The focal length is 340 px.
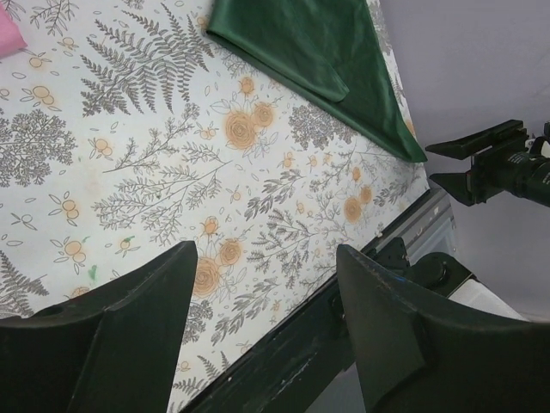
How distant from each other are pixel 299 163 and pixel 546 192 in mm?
300

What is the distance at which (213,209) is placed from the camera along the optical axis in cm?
37.1

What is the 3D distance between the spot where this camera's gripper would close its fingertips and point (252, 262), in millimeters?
256

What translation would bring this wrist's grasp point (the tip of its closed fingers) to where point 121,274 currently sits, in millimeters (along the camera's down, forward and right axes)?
(42, 162, -135)

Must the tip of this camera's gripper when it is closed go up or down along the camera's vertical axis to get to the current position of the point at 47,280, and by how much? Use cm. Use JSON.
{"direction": "down", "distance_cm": 4.1}

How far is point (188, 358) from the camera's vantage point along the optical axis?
0.349 m

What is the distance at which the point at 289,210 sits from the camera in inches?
17.22

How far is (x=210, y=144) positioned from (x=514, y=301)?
0.703 meters

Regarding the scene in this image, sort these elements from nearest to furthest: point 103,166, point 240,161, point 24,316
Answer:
point 24,316, point 103,166, point 240,161

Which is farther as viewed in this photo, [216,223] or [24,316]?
[216,223]

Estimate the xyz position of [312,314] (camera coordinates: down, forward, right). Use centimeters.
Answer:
(14.2, 45.8, 6.0)

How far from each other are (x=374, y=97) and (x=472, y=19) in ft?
0.633

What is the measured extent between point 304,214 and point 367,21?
1.125 feet

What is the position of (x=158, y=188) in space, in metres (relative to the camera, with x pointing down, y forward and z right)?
(-0.021, 0.335, -0.109)

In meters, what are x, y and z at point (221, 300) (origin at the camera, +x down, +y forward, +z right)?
(0.101, 0.374, -0.052)

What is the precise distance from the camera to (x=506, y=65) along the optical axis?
52.5cm

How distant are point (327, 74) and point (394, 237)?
296 mm

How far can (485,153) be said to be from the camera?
45.9 cm

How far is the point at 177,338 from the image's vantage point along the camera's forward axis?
12.2 cm

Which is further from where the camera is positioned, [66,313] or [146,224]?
[146,224]

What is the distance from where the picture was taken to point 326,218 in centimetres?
47.9

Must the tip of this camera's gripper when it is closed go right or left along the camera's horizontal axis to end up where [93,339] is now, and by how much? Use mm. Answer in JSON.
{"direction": "left", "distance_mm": 32}

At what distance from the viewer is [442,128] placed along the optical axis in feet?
2.089

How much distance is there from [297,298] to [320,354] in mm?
95

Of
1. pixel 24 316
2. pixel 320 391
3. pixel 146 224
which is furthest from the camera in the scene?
pixel 320 391

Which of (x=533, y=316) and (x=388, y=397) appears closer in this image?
(x=388, y=397)

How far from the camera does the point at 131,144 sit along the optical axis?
31.9 cm
